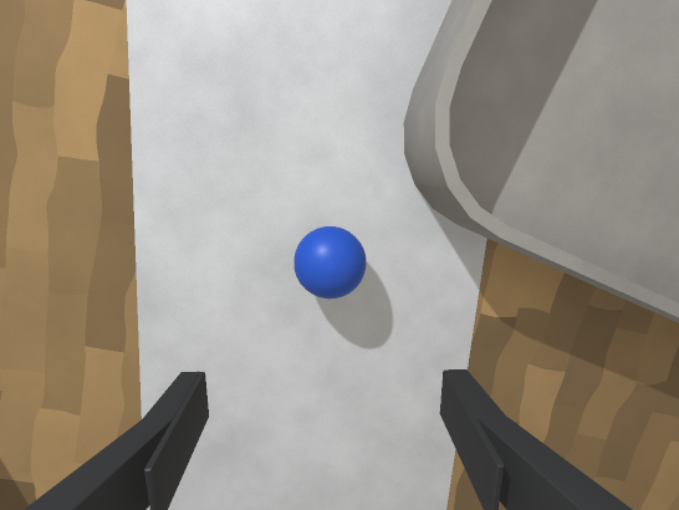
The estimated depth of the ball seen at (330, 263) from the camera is 211 mm.
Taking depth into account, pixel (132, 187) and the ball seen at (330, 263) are 130 mm apart.
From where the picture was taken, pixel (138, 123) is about 227 mm away.
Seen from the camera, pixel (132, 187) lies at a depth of 234 mm.
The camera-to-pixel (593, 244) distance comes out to 265 mm.
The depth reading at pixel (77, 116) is 224 mm.
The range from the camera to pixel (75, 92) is 222 mm.
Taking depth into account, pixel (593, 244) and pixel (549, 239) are 31 mm apart.
